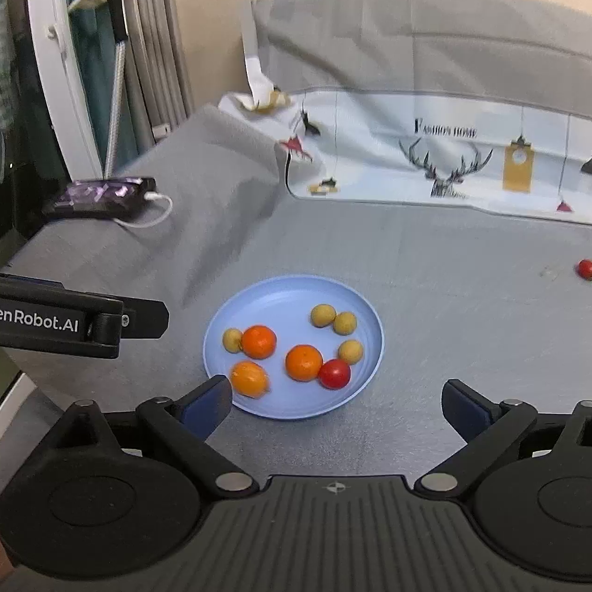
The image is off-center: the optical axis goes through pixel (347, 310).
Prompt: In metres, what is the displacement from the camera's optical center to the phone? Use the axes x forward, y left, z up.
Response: (0.337, 0.282, 0.120)

